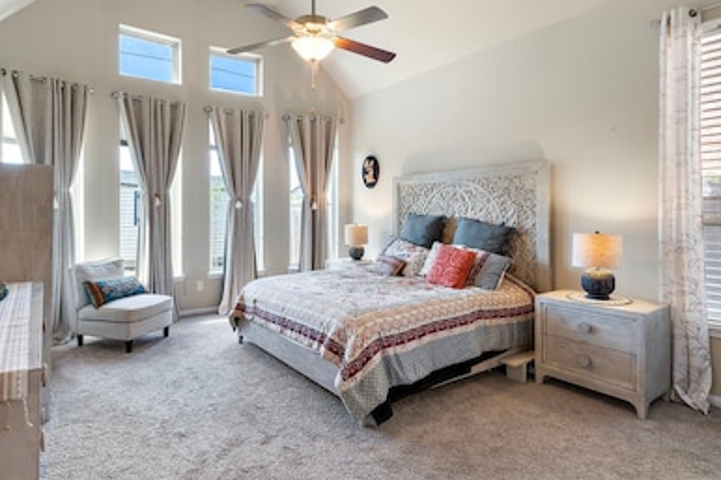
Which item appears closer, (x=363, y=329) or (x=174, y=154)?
(x=363, y=329)

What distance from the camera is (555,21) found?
3.73 metres

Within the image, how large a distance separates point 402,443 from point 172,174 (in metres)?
3.70

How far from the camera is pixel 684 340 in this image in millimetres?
3074

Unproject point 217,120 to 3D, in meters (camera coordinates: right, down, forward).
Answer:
(-1.69, -1.42, 5.06)

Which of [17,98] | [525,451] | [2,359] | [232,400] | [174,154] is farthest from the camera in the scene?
[174,154]

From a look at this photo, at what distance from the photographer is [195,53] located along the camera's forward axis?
4.93 meters

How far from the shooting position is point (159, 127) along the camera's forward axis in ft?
15.3

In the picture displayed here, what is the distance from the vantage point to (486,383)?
11.3 ft

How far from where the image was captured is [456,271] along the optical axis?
3801 mm

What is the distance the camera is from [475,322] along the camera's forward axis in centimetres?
333

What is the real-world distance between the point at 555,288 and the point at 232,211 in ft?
11.6

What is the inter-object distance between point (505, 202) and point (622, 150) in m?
1.06

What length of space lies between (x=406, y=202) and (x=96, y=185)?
11.0 feet

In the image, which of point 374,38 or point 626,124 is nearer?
point 626,124

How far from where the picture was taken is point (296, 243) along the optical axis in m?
5.95

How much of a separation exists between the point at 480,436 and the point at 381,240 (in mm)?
3218

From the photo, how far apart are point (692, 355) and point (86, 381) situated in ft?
13.6

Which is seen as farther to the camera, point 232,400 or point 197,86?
point 197,86

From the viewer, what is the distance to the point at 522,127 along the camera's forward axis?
4094 mm

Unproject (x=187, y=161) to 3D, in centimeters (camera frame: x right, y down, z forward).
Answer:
(-200, -92, 500)

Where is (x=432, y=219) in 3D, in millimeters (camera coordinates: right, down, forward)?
(731, -237, 4689)

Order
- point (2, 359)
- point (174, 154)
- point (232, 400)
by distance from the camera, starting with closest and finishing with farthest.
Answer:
point (2, 359)
point (232, 400)
point (174, 154)
